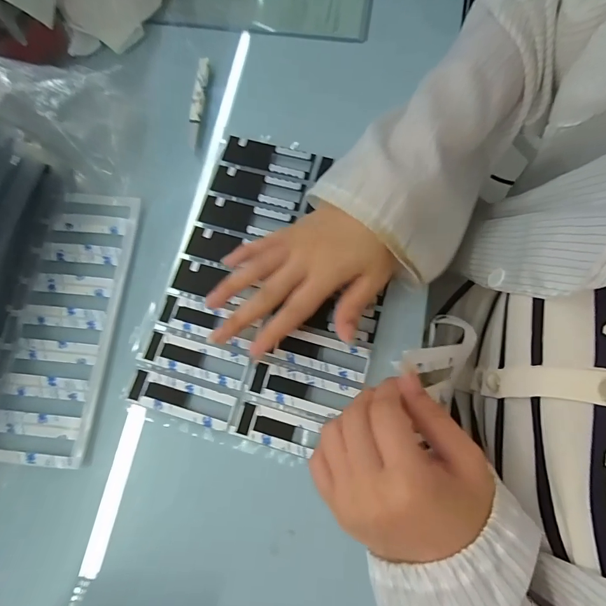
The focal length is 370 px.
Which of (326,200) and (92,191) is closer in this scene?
(326,200)

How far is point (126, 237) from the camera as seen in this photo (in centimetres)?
33.3

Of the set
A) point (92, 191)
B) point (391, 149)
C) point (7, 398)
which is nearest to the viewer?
point (391, 149)

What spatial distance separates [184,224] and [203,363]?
0.130m

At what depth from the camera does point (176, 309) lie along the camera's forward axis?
313 millimetres

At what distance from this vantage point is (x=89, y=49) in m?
0.386

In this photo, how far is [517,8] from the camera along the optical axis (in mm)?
268

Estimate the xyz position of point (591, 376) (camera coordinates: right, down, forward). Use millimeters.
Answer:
(173, 44, 221)

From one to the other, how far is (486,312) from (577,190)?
0.121m

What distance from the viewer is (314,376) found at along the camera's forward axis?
0.294 metres

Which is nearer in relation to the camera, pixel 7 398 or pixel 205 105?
pixel 7 398

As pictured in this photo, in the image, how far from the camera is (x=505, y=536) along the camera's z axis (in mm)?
188

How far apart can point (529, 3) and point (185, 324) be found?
0.352 meters

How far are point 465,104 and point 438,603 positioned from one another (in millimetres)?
319

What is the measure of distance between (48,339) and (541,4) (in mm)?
456

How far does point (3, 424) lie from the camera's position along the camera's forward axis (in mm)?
292

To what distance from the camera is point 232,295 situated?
0.913 ft

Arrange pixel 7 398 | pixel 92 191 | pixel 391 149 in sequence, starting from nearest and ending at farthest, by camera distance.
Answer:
pixel 391 149, pixel 7 398, pixel 92 191

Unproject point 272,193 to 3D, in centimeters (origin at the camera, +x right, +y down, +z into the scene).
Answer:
(-2.8, -10.1, 33.8)

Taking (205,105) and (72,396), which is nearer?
(72,396)

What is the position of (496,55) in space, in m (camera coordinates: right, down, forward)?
(0.146, -0.186, 0.278)

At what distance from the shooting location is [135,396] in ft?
0.969
